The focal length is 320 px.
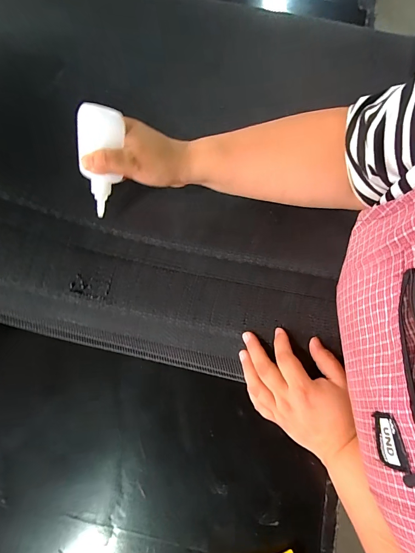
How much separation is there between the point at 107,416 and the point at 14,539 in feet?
0.489

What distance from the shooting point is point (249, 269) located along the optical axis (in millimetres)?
420

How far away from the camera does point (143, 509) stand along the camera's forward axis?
0.360 metres

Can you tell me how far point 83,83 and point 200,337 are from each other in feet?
1.443

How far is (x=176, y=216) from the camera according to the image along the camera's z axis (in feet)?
1.464

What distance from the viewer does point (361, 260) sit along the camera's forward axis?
0.887ft

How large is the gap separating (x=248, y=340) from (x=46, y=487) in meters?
0.283

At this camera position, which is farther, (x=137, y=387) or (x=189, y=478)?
(x=137, y=387)

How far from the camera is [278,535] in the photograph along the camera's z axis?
13.02 inches

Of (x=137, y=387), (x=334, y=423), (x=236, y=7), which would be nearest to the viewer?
(x=334, y=423)

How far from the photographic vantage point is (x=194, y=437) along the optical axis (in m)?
0.382

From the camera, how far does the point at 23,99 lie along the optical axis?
1.677ft

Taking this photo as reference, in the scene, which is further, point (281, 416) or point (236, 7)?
point (236, 7)

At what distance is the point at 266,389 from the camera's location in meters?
0.351

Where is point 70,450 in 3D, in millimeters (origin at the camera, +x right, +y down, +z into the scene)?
(-159, 206, 392)

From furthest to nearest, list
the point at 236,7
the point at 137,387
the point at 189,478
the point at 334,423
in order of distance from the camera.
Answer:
the point at 236,7, the point at 137,387, the point at 189,478, the point at 334,423

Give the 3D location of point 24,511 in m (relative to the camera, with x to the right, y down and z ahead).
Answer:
(-0.201, 0.264, 0.374)

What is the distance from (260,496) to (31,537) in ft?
0.830

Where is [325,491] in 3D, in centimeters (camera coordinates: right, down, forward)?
(13.6, 24.9, 34.5)

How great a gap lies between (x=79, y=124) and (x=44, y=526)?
438 millimetres

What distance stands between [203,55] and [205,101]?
0.277 ft

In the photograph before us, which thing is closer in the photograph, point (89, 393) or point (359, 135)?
point (359, 135)

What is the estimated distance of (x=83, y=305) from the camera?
0.429 m
